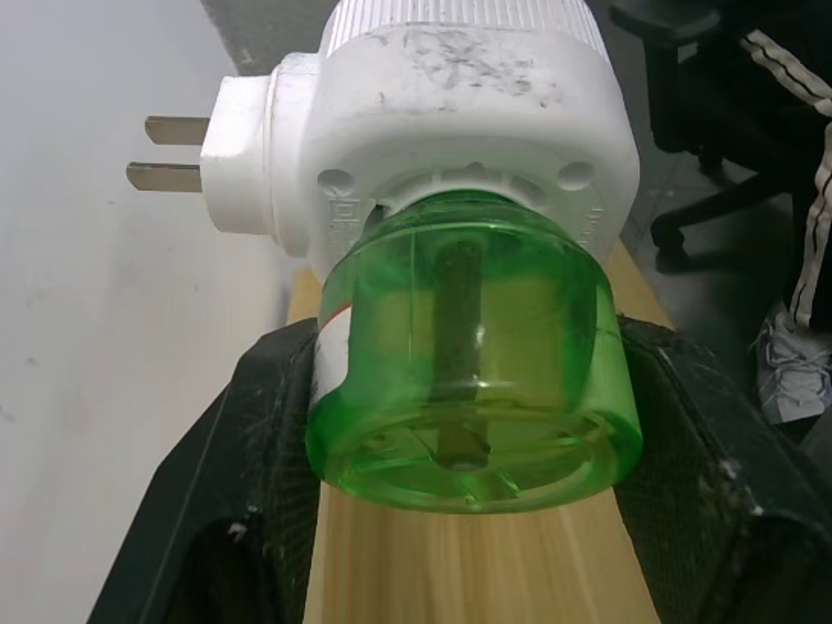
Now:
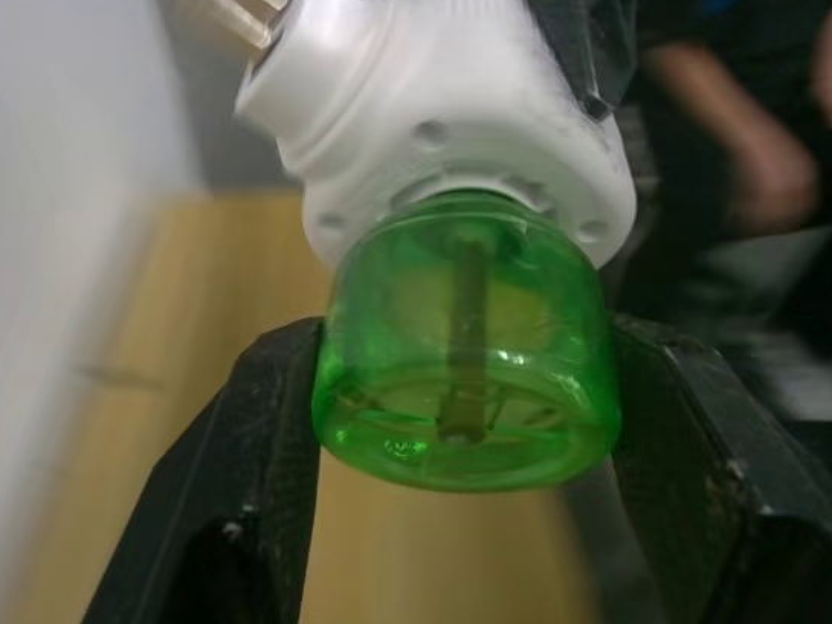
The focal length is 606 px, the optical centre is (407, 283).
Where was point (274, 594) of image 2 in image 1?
on the gripper
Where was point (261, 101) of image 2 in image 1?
moved
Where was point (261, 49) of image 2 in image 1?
moved
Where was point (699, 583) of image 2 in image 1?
on the gripper
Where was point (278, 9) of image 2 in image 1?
moved
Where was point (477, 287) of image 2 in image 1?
moved
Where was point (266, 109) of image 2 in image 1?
moved
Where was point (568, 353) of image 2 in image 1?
moved
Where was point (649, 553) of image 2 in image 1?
on the gripper
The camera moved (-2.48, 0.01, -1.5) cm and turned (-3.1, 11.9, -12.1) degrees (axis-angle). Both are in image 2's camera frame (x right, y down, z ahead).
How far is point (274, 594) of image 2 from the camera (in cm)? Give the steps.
Same point in image 1: it moves with the camera, so can't triangulate
Estimated depth ~ 6.3 cm
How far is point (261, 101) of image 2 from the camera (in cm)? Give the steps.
Same point in image 1: it moved, so can't triangulate
Estimated depth ~ 9.8 cm
